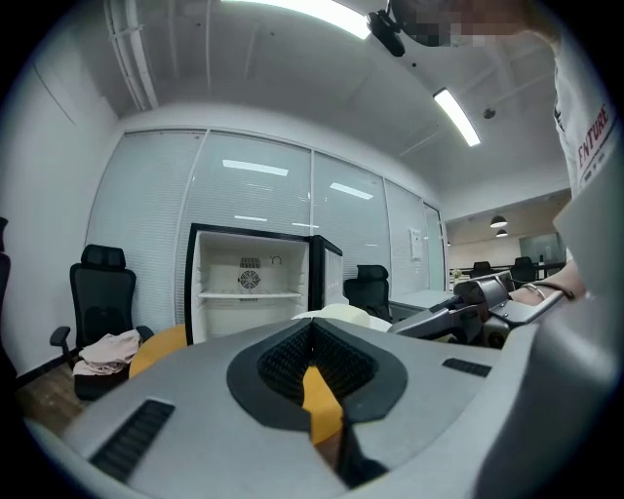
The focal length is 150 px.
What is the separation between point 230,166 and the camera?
41.04 inches

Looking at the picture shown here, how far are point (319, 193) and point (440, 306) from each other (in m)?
1.35

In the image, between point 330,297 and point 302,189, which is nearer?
point 330,297

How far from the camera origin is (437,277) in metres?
2.18

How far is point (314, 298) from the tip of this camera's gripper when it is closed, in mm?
384

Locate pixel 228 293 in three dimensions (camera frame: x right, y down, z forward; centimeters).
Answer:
(-27.7, 15.4, 44.0)

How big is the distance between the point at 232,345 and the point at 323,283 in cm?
43.2

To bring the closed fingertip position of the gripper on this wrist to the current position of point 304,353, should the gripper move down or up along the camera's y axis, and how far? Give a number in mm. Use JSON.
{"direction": "down", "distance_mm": 22}

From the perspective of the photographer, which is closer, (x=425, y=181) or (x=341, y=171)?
(x=341, y=171)

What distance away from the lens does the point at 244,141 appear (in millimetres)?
1119

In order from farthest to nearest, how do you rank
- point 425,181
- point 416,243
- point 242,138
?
point 425,181 → point 416,243 → point 242,138

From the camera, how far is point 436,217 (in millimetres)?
2486

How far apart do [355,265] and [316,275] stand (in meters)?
0.99

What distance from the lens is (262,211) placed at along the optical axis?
1100mm

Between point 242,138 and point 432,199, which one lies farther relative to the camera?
point 432,199

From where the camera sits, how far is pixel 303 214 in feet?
4.07

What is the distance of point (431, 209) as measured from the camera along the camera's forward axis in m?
2.42

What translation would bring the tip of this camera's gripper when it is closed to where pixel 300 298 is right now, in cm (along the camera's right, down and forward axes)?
(-4.9, 13.2, 40.5)

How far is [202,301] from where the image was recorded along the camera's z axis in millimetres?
414

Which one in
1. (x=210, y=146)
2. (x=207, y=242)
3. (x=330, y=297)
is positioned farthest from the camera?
(x=210, y=146)

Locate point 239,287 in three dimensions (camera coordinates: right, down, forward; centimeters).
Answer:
(-30.3, 16.9, 56.7)

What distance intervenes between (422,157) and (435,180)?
83.4cm

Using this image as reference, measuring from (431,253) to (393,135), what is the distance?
217.0cm

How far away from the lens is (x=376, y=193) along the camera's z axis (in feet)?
5.55

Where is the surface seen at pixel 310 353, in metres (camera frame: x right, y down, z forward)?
(-0.001, 0.080, 0.097)

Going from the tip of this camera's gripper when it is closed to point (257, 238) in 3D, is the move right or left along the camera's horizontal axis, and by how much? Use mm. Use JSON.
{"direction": "left", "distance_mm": 176}

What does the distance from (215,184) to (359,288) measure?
1.47 metres
